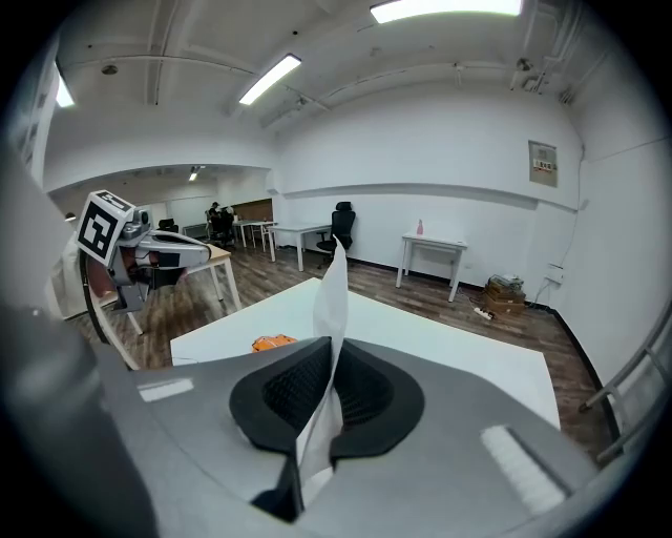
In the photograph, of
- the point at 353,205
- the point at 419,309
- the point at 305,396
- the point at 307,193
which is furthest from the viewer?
the point at 307,193

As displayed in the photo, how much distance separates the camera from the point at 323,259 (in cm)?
289.9

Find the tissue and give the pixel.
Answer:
[334, 298]

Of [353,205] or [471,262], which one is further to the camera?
[353,205]

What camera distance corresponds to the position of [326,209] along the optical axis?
2841 millimetres

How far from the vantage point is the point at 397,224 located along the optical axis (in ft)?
7.061

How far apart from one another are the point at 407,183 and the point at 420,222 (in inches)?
21.52

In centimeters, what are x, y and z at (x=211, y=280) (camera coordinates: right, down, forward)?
(-196.3, 26.8, 212.7)

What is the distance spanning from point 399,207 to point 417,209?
25.0cm

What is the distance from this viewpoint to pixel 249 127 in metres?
2.345

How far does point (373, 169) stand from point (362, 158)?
9.92 inches

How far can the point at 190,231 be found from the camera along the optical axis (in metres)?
4.328

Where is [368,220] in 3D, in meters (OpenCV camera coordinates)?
(0.506, -0.675, 2.412)

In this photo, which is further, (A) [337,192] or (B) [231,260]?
(B) [231,260]

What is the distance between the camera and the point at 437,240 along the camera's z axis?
152.7 cm

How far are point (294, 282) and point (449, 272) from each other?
2.163 meters

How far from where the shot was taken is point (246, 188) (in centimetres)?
421.6

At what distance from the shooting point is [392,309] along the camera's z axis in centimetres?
46.8
